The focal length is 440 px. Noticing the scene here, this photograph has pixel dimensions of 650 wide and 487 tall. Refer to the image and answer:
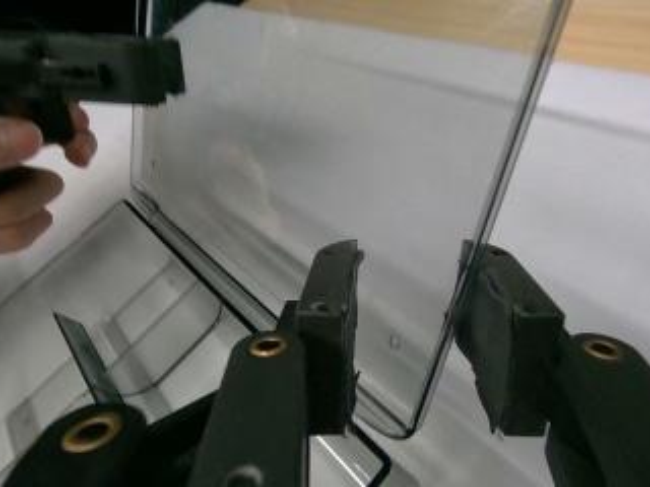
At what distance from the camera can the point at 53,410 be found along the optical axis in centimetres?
22.0

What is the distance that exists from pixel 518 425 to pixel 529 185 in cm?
13.5

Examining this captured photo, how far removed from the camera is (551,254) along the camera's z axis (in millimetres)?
161

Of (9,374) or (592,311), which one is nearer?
(592,311)

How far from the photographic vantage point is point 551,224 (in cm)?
16.8

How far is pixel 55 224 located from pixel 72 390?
161mm

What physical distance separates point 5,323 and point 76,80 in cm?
11.3

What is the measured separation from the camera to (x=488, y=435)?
135mm

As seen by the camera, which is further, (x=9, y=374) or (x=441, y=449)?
(x=9, y=374)

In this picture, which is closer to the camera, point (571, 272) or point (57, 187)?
point (571, 272)

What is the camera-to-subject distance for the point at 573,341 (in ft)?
0.217

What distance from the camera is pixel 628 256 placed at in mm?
148

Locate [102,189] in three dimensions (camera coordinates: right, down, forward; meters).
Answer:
(-0.162, -0.040, 0.339)

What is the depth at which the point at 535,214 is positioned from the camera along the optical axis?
17.3cm

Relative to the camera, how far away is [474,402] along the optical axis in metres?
0.142

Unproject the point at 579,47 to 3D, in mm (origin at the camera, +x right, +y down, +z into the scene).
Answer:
(154, -118, 252)

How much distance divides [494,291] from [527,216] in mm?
111
